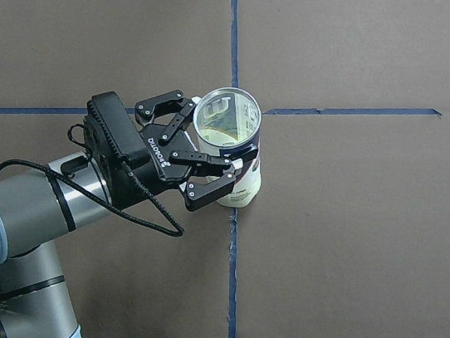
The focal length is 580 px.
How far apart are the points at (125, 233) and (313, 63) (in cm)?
39.8
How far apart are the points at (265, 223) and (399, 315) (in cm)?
22.3
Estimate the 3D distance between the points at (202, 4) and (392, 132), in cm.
38.0
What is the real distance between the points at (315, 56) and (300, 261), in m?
0.335
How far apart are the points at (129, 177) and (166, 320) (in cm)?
26.8
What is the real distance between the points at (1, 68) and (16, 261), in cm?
41.1
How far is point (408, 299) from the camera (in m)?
0.797
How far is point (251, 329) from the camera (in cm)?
78.3
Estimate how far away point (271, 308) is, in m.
0.791
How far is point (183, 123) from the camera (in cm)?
66.8
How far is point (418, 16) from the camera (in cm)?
96.7
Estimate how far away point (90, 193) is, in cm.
58.5
